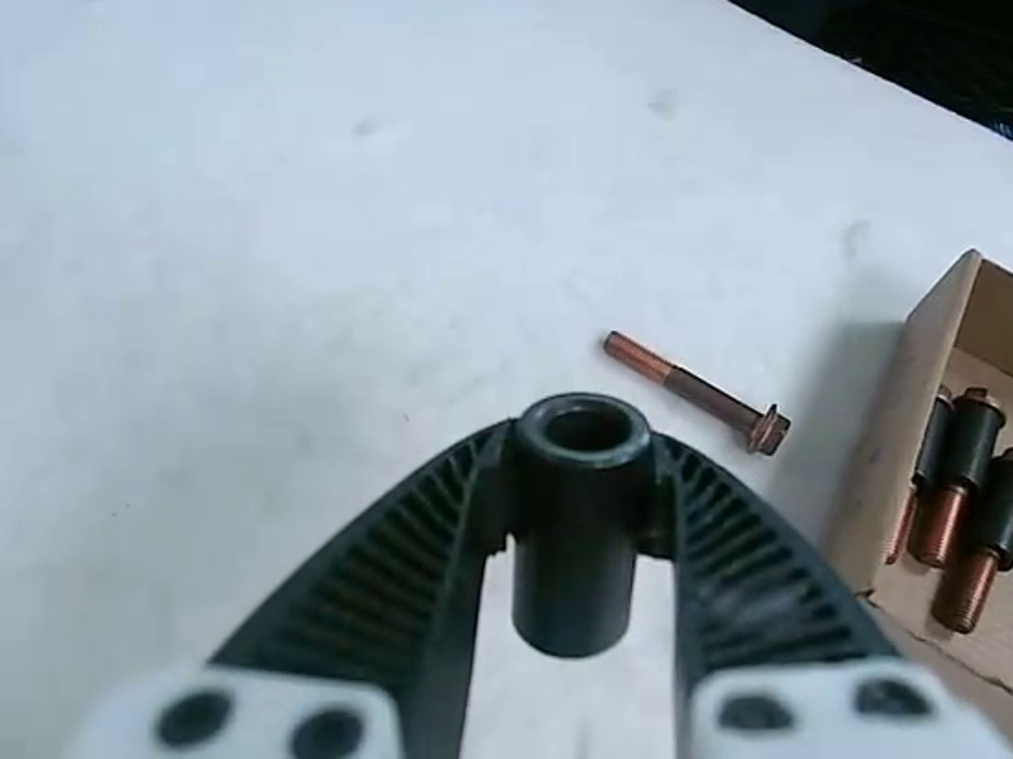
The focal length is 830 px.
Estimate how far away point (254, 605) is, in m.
0.246
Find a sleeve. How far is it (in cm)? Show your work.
Location: (580, 576)
Endpoints: (581, 393), (595, 654)
Apparent size = √((595 − 581)² + (654 − 393)²) = 261 px
Physical size ≈ 4.2 cm
Depth = focal length × physical size / apparent size = 830 × 4.2 / 261 = 13.4 cm
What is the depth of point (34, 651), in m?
0.228
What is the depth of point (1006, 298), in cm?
32.3
